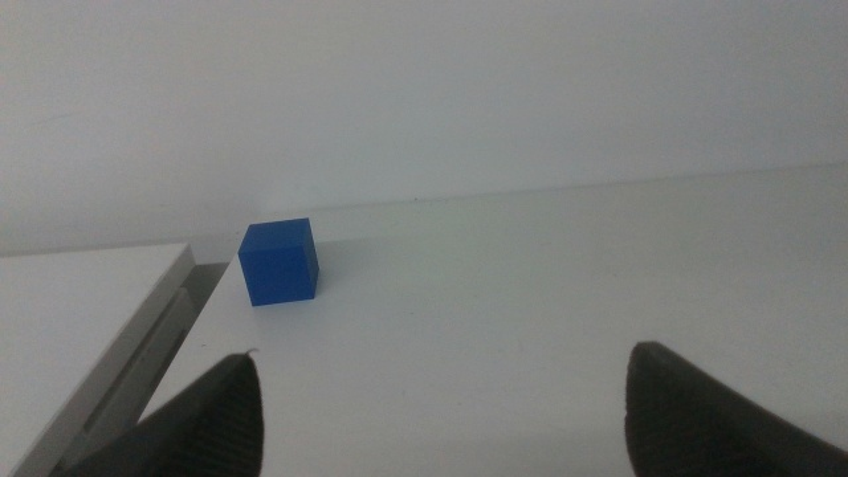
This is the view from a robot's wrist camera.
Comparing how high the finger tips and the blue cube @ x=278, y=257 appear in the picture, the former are lower.
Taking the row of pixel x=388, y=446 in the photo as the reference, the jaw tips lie above it.
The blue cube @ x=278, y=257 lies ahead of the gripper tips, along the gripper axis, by 0.330 meters.
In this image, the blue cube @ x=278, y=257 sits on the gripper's left.
